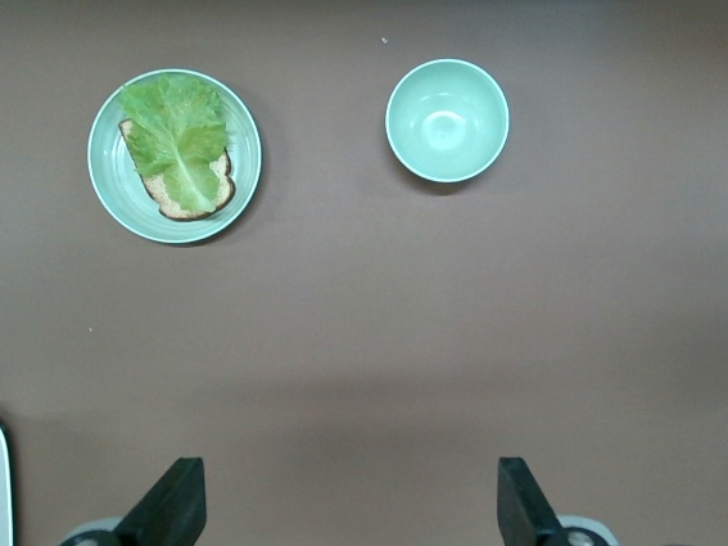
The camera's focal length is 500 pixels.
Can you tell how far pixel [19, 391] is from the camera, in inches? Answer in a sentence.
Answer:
The camera is separated from pixel [19, 391] by 24.3 inches.
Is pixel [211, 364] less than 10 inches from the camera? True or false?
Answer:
false
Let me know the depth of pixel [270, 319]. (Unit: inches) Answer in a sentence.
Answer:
Pixel [270, 319] lies at roughly 23.9 inches from the camera.
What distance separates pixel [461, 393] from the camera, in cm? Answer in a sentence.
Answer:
The distance between the lens and pixel [461, 393] is 60.1 centimetres.
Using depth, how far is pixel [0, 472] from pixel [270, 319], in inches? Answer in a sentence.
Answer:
Going straight from pixel [0, 472] to pixel [270, 319] covers 14.5 inches.
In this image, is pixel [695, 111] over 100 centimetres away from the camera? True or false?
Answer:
false
